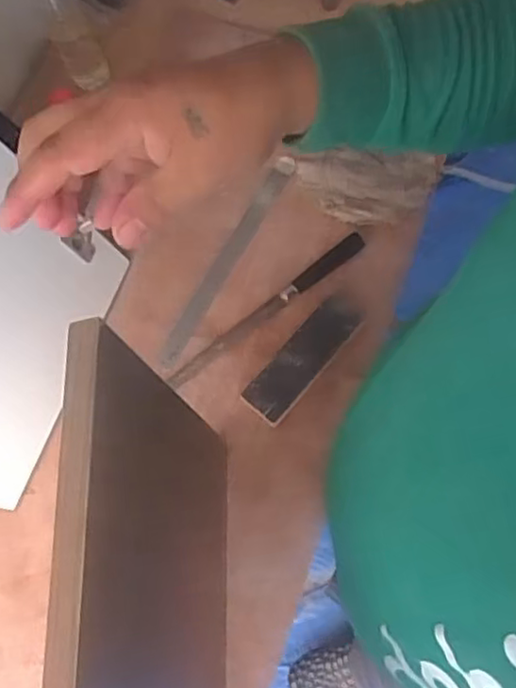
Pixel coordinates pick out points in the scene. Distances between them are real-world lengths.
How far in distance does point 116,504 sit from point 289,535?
0.675 feet

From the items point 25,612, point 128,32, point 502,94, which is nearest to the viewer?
point 502,94

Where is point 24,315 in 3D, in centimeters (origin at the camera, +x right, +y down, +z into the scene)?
(-27.6, -3.3, 78.9)

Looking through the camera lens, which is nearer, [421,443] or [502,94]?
[421,443]

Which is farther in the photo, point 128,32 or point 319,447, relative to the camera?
point 128,32

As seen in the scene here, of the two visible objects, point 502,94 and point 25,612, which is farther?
point 25,612

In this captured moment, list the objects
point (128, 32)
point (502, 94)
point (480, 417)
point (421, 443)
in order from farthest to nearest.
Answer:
point (128, 32) > point (502, 94) > point (421, 443) > point (480, 417)

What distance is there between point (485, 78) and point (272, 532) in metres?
0.561

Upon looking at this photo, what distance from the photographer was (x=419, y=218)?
2.795 feet

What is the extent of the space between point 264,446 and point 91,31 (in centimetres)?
61.9

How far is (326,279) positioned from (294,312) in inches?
2.38

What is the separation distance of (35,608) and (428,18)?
730 millimetres

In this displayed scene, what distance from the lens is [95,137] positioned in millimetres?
309

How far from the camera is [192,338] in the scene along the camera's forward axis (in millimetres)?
841

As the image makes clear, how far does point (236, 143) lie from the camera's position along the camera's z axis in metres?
0.331

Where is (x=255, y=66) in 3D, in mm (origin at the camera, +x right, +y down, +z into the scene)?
(-1, -143, 338)

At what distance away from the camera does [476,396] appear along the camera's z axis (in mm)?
267

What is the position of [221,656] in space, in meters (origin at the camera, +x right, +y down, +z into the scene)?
(-0.041, 0.349, 0.717)

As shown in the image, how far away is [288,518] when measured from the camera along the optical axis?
778 mm

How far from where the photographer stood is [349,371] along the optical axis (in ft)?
2.614

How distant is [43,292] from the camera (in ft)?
2.608

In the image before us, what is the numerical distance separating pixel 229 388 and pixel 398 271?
10.51 inches

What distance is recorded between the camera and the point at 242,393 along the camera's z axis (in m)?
0.800
